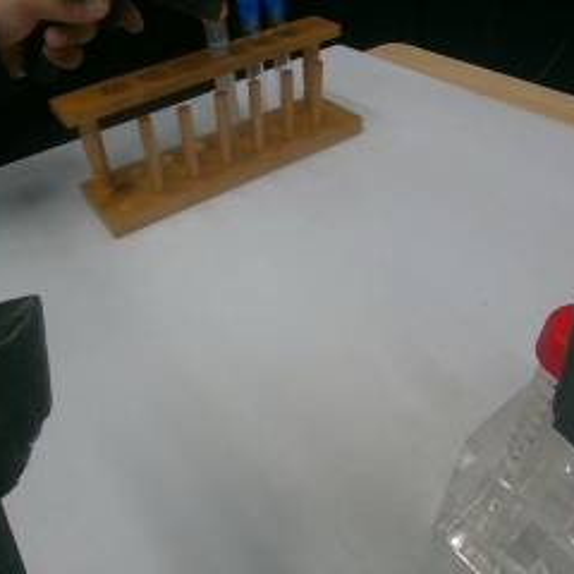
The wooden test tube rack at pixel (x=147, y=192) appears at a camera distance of 15.6 in.
